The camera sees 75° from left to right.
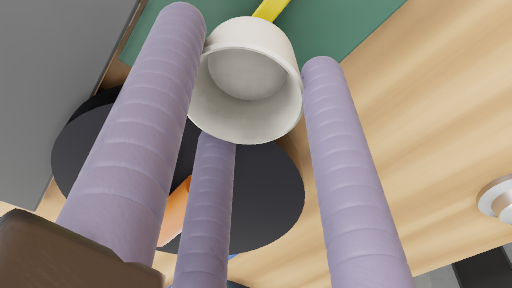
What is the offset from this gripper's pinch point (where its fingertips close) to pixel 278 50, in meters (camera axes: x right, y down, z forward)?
(0.014, -0.004, -0.024)

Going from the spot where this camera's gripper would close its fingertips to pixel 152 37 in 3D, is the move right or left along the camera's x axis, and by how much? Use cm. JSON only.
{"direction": "left", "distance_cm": 2.3}

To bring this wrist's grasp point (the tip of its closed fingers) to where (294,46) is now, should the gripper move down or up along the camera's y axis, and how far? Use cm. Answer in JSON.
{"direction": "up", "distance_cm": 2.4}

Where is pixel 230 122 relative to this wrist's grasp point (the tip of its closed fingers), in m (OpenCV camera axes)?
(-0.005, 0.018, 0.007)

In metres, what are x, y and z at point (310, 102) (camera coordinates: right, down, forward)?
(0.018, -0.014, 0.110)

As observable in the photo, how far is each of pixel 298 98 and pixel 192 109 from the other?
4.2 centimetres

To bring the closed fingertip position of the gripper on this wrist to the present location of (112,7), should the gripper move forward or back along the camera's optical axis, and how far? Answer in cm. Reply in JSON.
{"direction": "forward", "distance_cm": 2.6}

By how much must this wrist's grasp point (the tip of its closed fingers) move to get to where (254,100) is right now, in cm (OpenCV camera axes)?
(0.5, 0.8, 1.4)

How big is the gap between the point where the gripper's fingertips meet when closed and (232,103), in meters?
0.02

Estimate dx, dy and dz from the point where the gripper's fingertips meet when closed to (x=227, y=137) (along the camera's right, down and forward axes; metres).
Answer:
(-0.006, 0.025, 0.004)

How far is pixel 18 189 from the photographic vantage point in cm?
27.5

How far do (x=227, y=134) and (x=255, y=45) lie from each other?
45 mm

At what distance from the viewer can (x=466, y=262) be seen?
771 millimetres

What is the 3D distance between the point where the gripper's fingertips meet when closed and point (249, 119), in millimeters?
20

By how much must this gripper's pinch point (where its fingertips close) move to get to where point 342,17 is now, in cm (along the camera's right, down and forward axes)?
(4.9, -3.5, 3.0)

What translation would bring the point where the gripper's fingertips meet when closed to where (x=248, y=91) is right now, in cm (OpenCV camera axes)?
(0.3, 0.4, 1.1)

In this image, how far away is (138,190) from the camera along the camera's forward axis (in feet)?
0.19

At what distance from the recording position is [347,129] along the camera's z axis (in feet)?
0.31

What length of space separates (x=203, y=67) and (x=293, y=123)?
43 mm

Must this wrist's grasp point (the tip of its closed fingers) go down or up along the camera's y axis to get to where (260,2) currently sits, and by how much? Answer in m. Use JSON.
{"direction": "up", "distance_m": 0.041}
